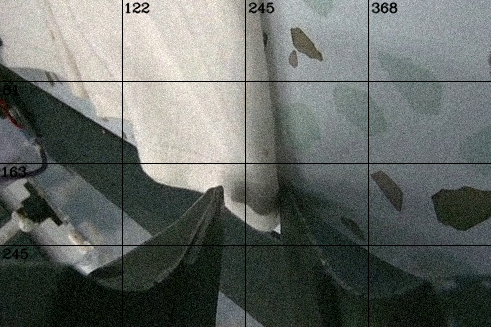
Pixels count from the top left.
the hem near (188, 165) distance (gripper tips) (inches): 1.2
